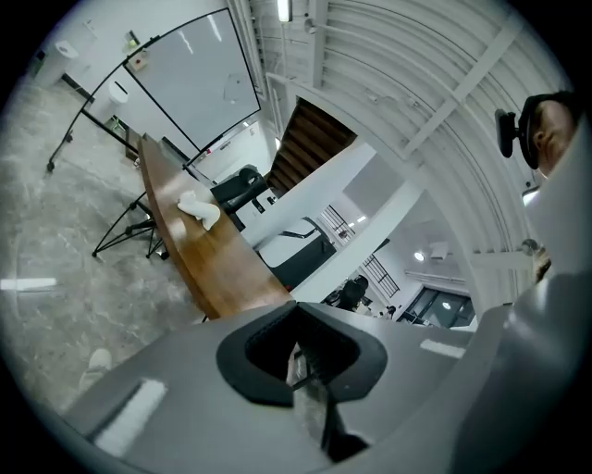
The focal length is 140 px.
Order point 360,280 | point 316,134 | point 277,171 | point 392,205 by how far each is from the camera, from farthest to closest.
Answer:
point 277,171 → point 316,134 → point 360,280 → point 392,205

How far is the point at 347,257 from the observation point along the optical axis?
4.011 ft

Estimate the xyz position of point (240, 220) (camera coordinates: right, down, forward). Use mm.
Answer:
(-903, -238, 2210)

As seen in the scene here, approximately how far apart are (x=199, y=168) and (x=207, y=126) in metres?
2.528

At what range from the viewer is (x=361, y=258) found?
121.5cm

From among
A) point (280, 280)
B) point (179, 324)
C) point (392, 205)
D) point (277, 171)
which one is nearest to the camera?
point (179, 324)

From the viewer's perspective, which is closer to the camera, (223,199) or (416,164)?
(223,199)

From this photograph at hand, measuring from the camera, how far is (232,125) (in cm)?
128.2

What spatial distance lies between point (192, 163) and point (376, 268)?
7.799m

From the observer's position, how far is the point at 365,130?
1476 mm

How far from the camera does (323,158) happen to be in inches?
92.87

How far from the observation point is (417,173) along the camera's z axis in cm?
133.9

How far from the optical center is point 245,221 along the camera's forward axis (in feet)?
7.223

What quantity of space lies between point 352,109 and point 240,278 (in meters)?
2.312

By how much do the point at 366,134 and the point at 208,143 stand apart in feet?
6.475

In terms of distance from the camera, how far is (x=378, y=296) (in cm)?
569.1

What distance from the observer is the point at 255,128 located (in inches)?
125.55

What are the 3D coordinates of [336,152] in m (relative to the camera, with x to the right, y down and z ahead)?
(0.718, -1.468, 2.205)

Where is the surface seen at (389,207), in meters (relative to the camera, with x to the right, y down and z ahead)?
(0.977, -0.284, 1.273)

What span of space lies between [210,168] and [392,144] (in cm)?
404.4

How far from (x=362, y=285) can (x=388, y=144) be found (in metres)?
1.915

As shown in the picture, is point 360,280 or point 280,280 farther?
point 360,280

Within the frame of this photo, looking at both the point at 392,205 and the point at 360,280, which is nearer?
the point at 392,205
